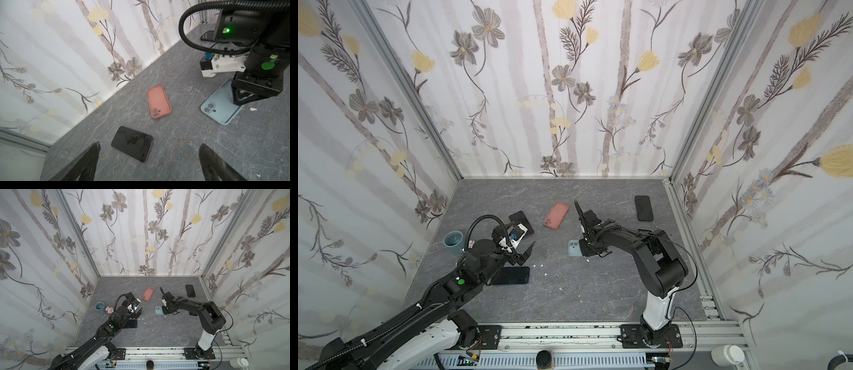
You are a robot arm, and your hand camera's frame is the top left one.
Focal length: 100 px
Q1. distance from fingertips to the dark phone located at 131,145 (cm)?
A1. 25.9 centimetres.

